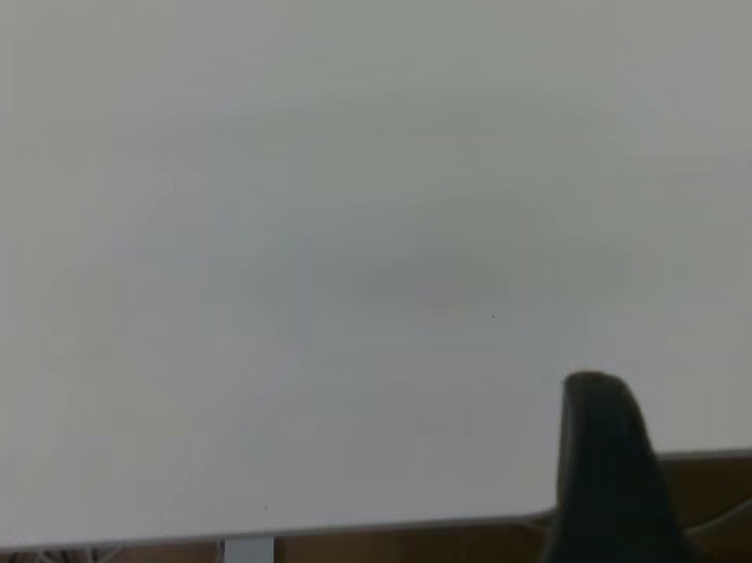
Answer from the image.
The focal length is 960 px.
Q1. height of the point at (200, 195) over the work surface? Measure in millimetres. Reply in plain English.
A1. It's 0 mm up.

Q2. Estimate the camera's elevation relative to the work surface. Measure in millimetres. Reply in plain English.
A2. The camera is at 455 mm.

